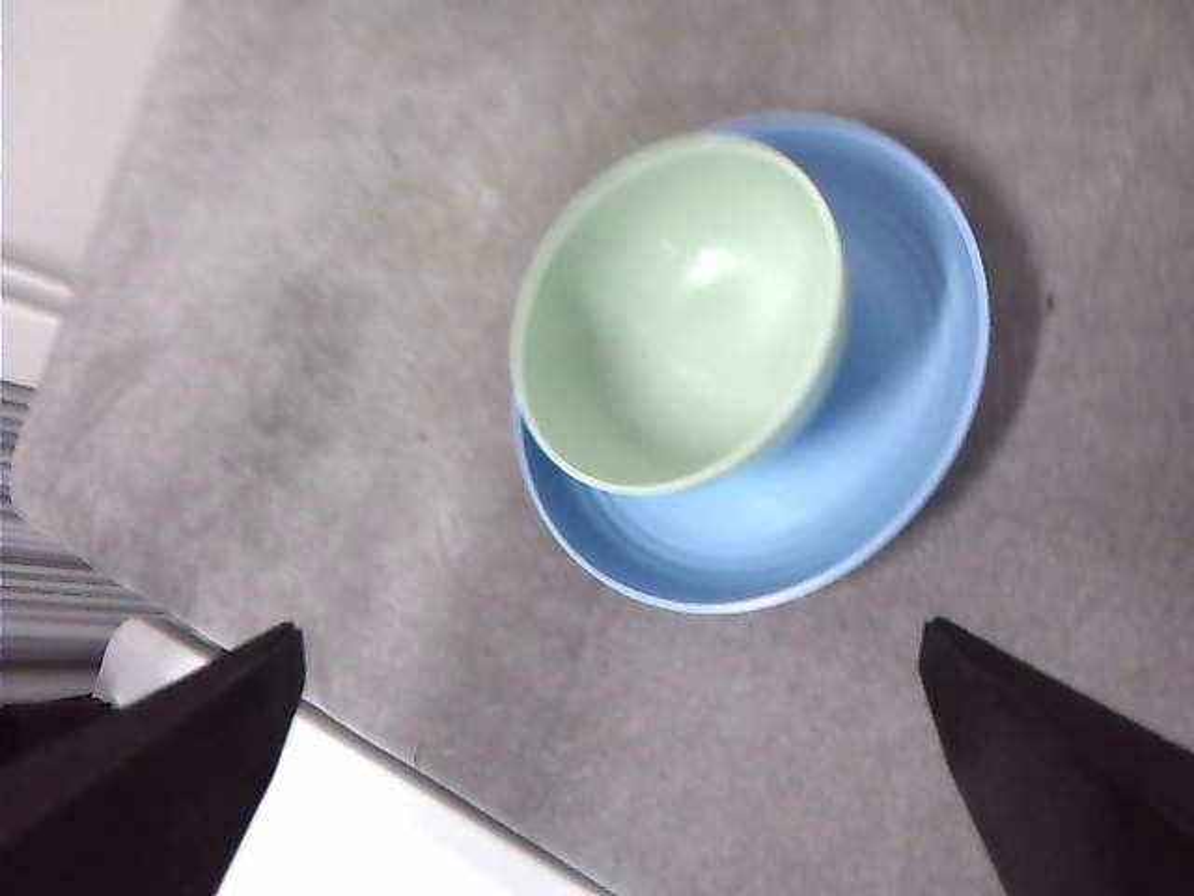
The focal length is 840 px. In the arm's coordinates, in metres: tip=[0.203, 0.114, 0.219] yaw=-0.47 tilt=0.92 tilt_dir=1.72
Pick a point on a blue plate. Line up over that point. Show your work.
Blue plate: at (752, 540)
Going straight down, the gripper lands at: (979, 700)
Error right in the image ≈ -0.073 m
Error up in the image ≈ 0.060 m
Image right, in the arm's axes = (cos(yaw), sin(yaw)) = (cos(-0.47), sin(-0.47)) = (0.892, -0.453)
Image up, in the arm's axes = (-sin(yaw), cos(yaw)) = (0.453, 0.892)
Move = error right × image right + error up × image up = -0.073 × (0.892, -0.453) + 0.060 × (0.453, 0.892) = (-0.038, 0.087) m
Target = tip + move = (0.203, 0.114) + (-0.038, 0.087) = (0.165, 0.201) m
Length of the move = √((-0.038)² + 0.087²) = 0.095 m
Lined up before moving (within 0.02 m)? 0.095 ≥ 0.02, so no
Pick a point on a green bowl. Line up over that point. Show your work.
Green bowl: at (678, 340)
Going straight down, the gripper lands at: (979, 700)
Error right in the image ≈ -0.100 m
Error up in the image ≈ 0.151 m
Image right, in the arm's axes = (cos(yaw), sin(yaw)) = (cos(-0.47), sin(-0.47)) = (0.892, -0.453)
Image up, in the arm's axes = (-sin(yaw), cos(yaw)) = (0.453, 0.892)
Move = error right × image right + error up × image up = -0.100 × (0.892, -0.453) + 0.151 × (0.453, 0.892) = (-0.021, 0.180) m
Target = tip + move = (0.203, 0.114) + (-0.021, 0.180) = (0.182, 0.294) m
Length of the move = √((-0.021)² + 0.180²) = 0.181 m
Lined up before moving (within 0.02 m)? 0.181 ≥ 0.02, so no
